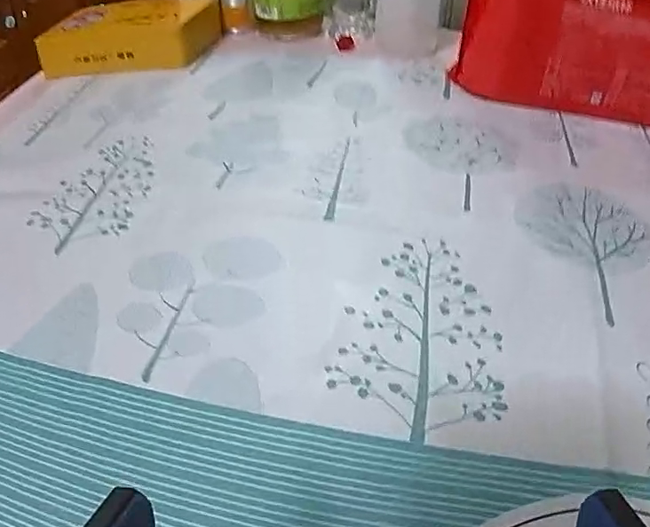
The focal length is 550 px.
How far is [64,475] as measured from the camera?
204 millimetres

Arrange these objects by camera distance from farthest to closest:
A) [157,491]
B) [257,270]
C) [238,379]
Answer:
1. [257,270]
2. [238,379]
3. [157,491]

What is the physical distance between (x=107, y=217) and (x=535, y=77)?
0.337 metres

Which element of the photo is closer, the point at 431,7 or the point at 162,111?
the point at 162,111

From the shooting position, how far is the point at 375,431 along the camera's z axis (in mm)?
219

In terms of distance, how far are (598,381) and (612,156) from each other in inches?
8.79

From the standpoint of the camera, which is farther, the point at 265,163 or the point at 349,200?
the point at 265,163

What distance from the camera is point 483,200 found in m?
0.332

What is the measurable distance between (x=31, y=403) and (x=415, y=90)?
1.213 feet

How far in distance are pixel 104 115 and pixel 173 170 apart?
0.423 ft

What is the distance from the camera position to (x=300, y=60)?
1.611ft

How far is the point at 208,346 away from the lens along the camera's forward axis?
0.253 meters

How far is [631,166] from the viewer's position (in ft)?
1.218

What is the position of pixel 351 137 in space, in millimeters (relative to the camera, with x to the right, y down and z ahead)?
(18, -91, 385)

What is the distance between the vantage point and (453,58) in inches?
19.59

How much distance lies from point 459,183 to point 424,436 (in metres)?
0.185

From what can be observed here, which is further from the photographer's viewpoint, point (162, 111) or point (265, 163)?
point (162, 111)

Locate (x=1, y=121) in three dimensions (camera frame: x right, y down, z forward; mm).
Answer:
(-312, -148, 451)

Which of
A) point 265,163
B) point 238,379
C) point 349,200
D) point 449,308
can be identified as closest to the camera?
point 238,379

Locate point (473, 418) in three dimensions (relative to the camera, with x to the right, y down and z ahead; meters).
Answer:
(0.064, 0.066, 0.222)

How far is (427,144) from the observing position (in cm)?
37.9

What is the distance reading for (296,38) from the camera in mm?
533

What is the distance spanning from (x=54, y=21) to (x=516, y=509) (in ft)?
5.672
